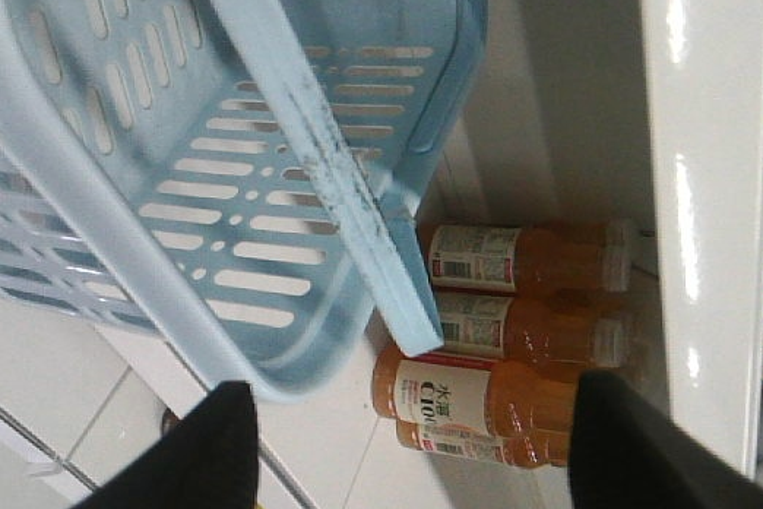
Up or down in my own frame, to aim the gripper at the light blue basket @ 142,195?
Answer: down
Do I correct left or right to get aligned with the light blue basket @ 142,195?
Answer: left
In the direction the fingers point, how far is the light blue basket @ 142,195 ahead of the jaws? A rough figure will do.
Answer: about 26 centimeters
